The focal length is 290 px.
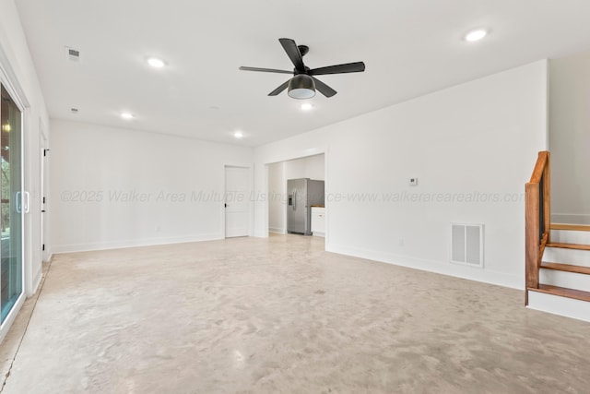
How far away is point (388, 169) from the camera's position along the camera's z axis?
4895 mm

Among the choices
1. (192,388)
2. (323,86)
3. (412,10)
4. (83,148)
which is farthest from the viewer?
(83,148)

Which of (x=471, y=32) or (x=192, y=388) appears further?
(x=471, y=32)

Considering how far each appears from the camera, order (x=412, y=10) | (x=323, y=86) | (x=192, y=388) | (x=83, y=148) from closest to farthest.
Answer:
(x=192, y=388), (x=412, y=10), (x=323, y=86), (x=83, y=148)

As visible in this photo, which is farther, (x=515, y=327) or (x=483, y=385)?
(x=515, y=327)

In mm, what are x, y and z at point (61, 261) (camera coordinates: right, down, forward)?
(-3996, 1104, 4938)

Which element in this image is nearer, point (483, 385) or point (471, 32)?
point (483, 385)

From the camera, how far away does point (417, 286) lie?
11.7 feet

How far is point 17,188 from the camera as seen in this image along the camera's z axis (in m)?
2.88

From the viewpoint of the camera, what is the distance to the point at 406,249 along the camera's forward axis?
462 centimetres

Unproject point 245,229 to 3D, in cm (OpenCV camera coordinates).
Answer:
(-144, 94, 845)

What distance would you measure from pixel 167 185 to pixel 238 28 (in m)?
5.18

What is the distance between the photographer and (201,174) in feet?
24.7

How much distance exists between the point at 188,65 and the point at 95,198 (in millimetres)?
4299

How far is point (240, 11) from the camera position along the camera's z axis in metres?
2.44

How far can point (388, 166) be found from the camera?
4.89 meters

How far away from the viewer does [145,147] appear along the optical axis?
6684 millimetres

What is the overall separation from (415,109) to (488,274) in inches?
101

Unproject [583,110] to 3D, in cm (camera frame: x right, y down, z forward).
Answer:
(397, -119, 398)

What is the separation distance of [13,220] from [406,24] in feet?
13.4

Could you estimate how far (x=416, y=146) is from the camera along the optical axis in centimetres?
450

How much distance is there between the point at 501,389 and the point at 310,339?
1207 mm

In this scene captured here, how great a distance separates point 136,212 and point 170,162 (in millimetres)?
1389
